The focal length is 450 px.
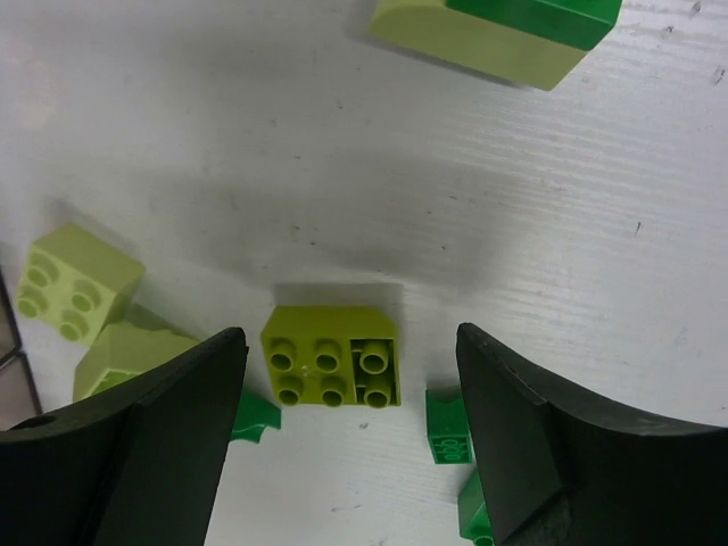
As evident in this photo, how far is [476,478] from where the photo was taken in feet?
0.65

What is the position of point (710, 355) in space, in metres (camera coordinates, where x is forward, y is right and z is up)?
(0.159, 0.123, -0.028)

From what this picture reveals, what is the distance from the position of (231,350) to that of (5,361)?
0.416 feet

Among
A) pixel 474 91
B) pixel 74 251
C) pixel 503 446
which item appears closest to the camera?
pixel 503 446

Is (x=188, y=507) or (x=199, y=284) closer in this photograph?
(x=188, y=507)

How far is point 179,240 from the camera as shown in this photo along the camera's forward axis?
0.16 meters

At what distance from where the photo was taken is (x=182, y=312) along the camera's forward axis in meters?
0.18

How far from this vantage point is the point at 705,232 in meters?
0.14

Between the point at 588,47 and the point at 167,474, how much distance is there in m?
0.12

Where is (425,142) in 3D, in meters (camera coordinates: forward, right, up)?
(0.135, 0.018, 0.040)

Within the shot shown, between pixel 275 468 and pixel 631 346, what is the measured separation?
164 millimetres

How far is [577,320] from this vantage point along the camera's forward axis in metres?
0.16

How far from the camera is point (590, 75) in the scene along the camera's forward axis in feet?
0.40

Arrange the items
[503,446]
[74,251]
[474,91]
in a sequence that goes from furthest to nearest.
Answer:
[74,251]
[474,91]
[503,446]

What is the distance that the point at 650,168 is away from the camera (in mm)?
132

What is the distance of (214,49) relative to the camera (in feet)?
0.42

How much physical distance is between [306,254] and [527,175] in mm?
77

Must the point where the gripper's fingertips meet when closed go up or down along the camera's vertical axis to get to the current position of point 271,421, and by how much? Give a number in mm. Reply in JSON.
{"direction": "down", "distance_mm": 42}

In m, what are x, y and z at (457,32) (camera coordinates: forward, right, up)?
(0.097, 0.020, 0.053)

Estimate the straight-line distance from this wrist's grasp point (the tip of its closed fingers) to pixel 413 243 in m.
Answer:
0.04

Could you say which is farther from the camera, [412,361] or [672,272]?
[412,361]

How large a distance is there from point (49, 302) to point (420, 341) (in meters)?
0.13

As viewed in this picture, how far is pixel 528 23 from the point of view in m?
0.09

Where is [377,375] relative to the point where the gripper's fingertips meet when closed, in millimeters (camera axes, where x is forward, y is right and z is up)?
(9, 9, -16)

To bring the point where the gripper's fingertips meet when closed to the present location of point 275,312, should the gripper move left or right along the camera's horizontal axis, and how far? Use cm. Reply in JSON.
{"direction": "left", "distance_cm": 2.8}

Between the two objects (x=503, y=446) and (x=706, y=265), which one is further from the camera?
(x=706, y=265)

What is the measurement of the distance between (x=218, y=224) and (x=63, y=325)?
6.7 centimetres
